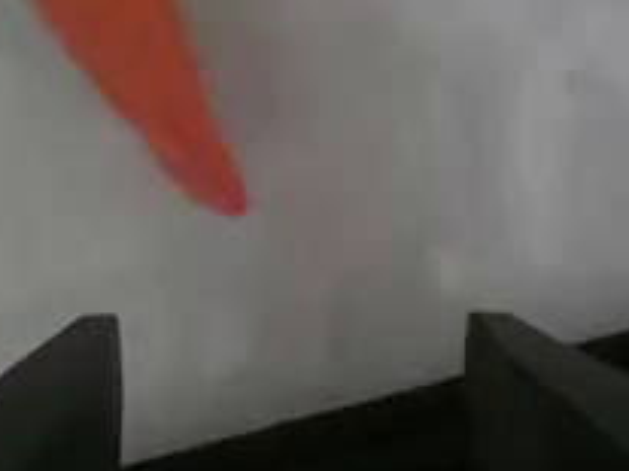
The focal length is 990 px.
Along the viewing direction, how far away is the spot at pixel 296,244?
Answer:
Roughly 0.180 metres.
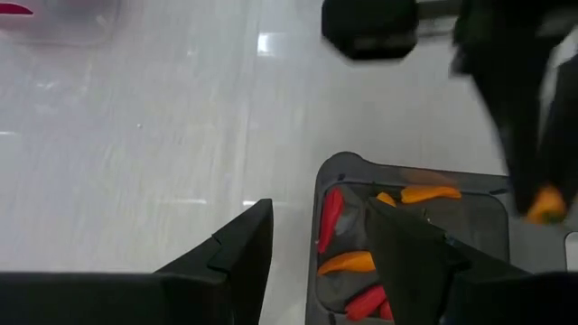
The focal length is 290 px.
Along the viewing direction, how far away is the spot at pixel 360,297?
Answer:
Roughly 0.254 metres.
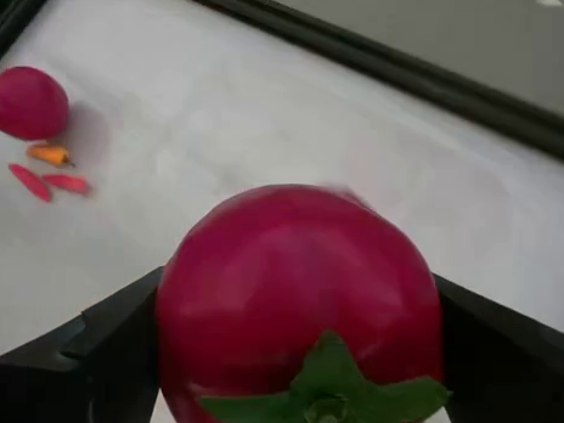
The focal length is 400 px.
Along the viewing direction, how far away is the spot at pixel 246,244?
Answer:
Roughly 0.078 metres.
